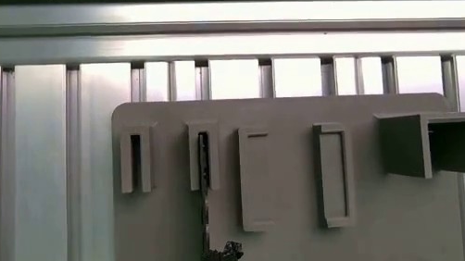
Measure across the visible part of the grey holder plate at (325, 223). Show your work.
Real size: about 21.1 cm
Opposite edges: (115, 213), (462, 204)
Apparent size = sqrt((462 - 115)^2 + (213 - 204)^2) = 347 px
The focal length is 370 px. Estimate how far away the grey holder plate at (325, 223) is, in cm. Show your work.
Depth = focal length * real size / apparent size = 370 * 21.1 / 347 = 22.5 cm
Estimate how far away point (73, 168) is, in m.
0.221
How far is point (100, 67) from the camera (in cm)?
22.6
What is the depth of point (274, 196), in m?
0.217
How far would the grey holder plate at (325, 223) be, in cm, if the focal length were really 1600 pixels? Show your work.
Depth = focal length * real size / apparent size = 1600 * 21.1 / 347 = 97.3 cm
